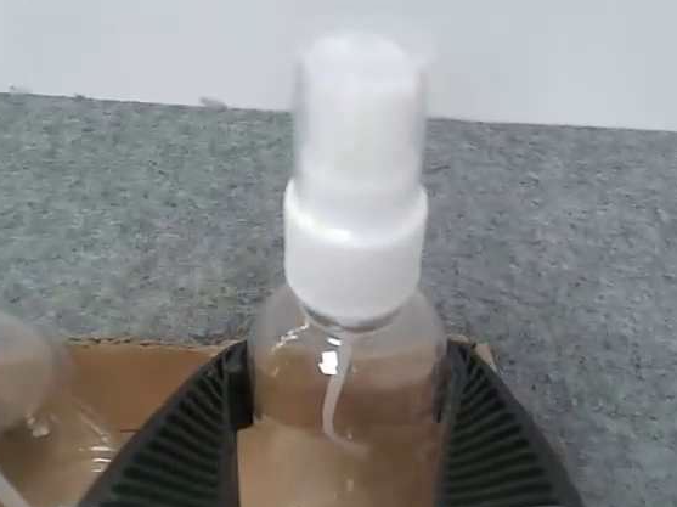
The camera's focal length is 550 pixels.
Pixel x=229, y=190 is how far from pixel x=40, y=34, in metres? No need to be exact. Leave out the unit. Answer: 0.16
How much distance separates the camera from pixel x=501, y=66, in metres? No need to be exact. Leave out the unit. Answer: 0.37
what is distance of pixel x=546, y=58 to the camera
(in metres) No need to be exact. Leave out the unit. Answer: 0.36
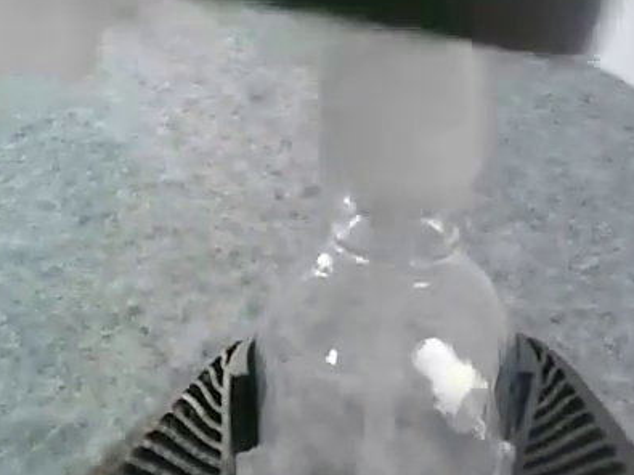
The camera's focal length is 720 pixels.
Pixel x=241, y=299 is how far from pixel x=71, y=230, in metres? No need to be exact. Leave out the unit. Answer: 0.08
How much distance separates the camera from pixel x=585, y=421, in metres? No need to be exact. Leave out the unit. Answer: 0.10
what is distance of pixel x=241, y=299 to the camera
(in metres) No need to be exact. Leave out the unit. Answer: 0.28
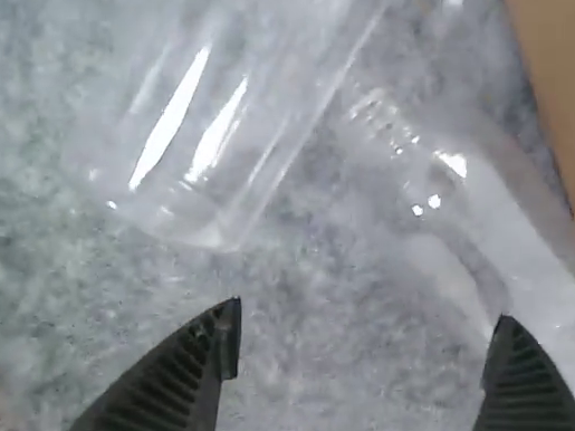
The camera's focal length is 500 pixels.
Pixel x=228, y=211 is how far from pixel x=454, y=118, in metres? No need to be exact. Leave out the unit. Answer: 0.07
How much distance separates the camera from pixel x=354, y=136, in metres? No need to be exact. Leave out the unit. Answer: 0.14
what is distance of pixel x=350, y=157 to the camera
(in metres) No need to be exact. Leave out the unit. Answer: 0.14
